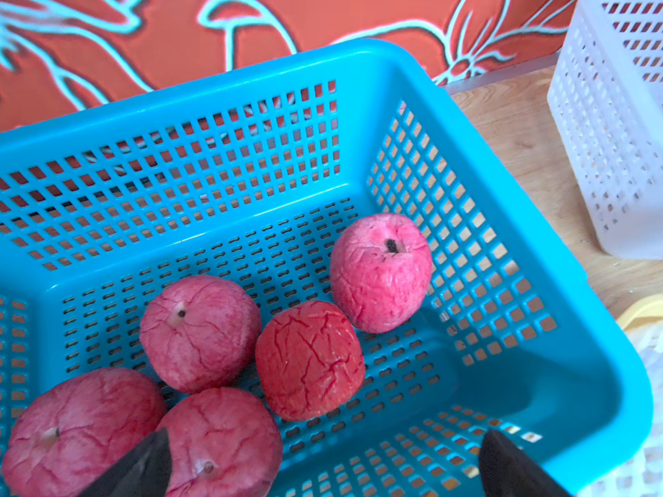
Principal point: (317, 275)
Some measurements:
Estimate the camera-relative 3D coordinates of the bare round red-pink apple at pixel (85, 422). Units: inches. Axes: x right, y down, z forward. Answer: (-4.7, 2.9, 6.2)
